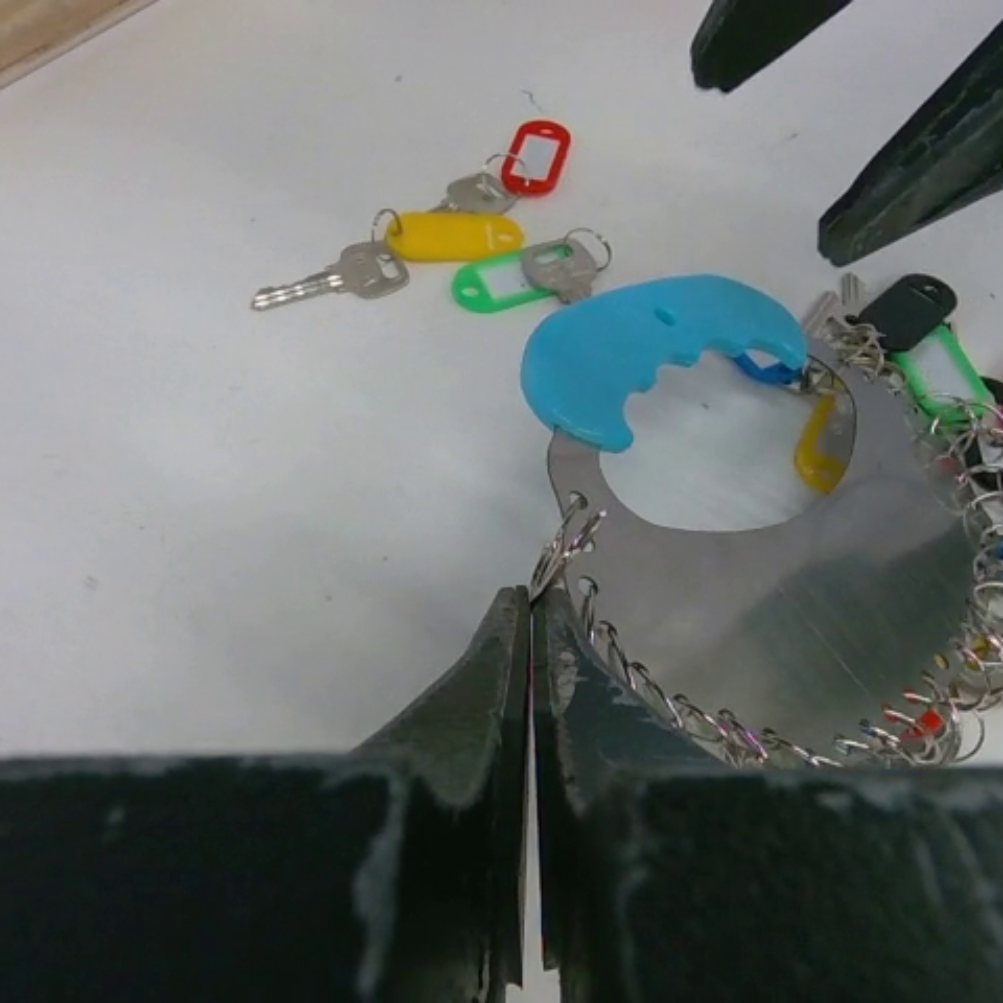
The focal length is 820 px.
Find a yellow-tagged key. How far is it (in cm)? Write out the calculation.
Pixel: (418, 235)
Opposite edges: (387, 237), (523, 237)
Apparent span = 523 - 387 = 136 px
Actual span ≈ 4.8 cm
Depth = focal length * actual span / apparent span = 820 * 4.8 / 136 = 28.9 cm
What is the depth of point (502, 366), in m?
0.26
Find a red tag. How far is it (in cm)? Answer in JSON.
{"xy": [540, 147], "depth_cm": 32.3}
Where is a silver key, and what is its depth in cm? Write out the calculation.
Pixel: (558, 266)
Opposite edges: (527, 247), (591, 283)
Apparent span = sqrt((591 - 527)^2 + (283 - 247)^2) = 73 px
Actual span ≈ 2.7 cm
Depth = focal length * actual span / apparent span = 820 * 2.7 / 73 = 30.3 cm
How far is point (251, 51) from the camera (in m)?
0.35
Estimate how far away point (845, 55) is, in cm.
38.0
